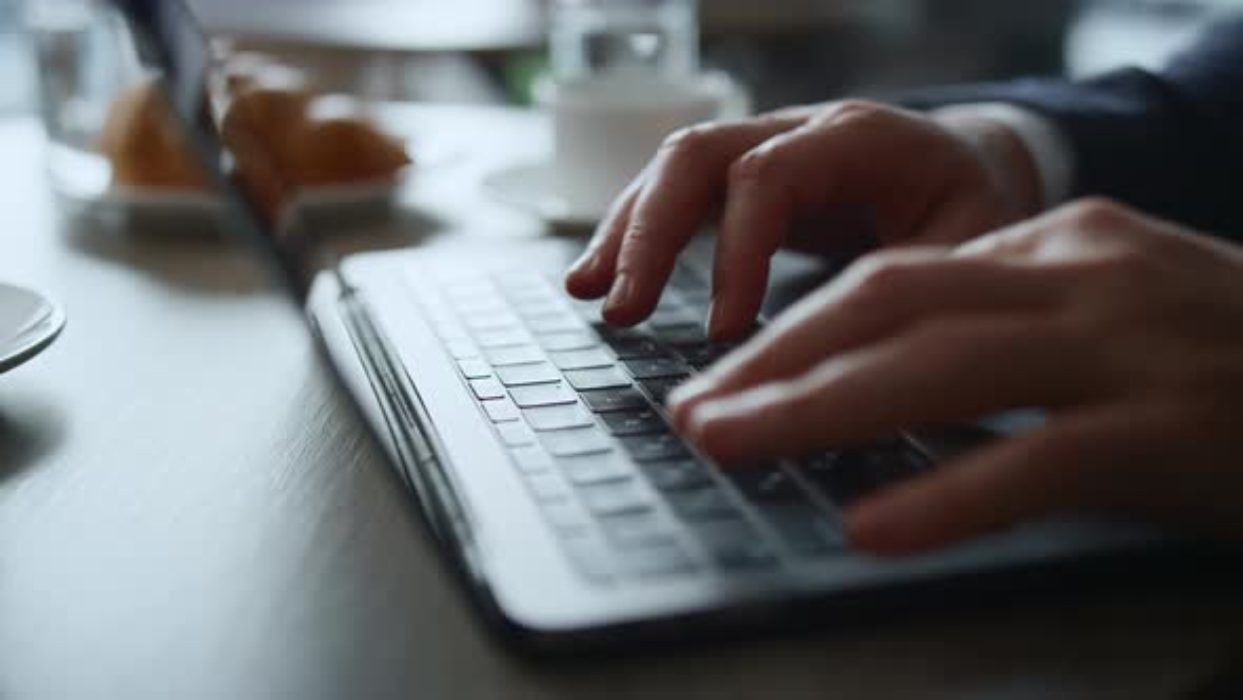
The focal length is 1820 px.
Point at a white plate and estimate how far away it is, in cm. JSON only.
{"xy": [218, 205], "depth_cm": 97.1}
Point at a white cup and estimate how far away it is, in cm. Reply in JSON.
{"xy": [624, 127], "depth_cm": 98.6}
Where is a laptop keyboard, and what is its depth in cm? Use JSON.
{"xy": [630, 437], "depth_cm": 66.5}
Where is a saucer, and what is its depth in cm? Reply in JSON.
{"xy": [542, 195], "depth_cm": 98.1}
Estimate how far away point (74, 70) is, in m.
1.055
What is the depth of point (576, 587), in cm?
58.5
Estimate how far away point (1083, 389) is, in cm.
62.0
